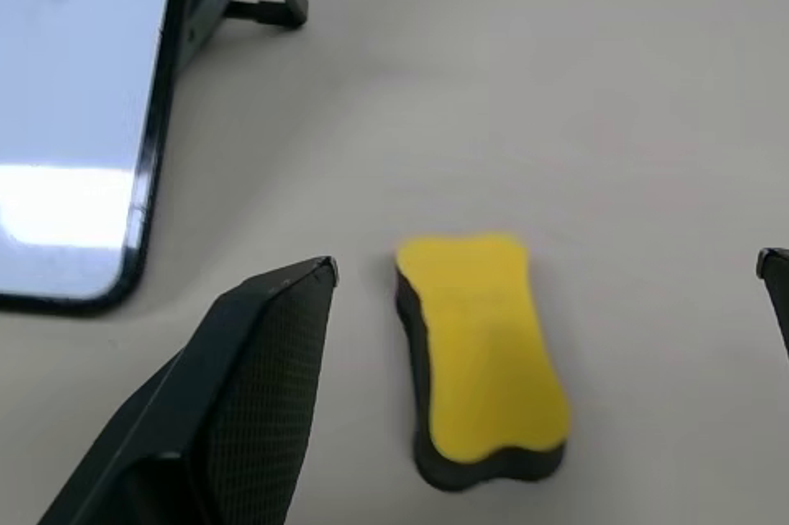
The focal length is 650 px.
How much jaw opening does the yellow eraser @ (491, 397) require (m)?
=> 0.034 m
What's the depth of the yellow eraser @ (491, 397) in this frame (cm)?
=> 15.4 cm
